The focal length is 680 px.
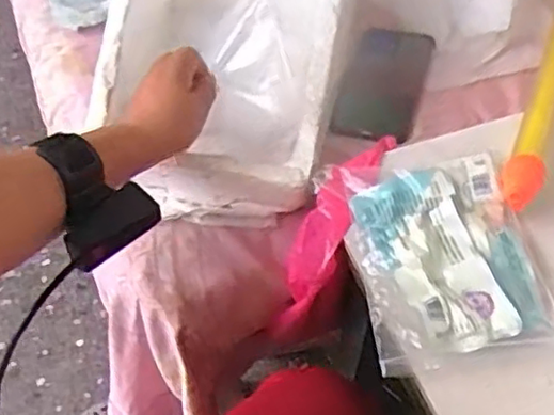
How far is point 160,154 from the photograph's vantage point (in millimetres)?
560

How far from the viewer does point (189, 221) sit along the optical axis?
2.030 feet

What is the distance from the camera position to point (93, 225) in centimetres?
47.9

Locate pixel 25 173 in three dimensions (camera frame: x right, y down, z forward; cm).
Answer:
(-16.6, -2.1, 44.9)

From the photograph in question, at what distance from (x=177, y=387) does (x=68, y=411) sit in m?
0.367

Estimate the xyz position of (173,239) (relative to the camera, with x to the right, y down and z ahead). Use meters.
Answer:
(-0.095, 0.031, 0.616)

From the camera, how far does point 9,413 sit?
0.934m

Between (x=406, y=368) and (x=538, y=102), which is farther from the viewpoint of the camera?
(x=538, y=102)

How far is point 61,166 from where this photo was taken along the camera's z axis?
0.474 meters

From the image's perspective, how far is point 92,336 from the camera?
1017mm

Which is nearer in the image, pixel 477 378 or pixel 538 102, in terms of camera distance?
pixel 477 378

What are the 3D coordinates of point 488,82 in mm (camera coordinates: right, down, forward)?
(215, -123, 724)

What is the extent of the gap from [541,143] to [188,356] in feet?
1.196

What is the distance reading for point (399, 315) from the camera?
48.9 centimetres

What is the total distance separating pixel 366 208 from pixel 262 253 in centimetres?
11.3

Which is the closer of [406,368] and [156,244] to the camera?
[406,368]

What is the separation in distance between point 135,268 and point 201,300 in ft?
0.219

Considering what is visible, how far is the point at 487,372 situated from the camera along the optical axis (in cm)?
46.2

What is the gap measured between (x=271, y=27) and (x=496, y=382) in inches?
13.19

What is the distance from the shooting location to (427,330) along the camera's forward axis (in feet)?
1.577
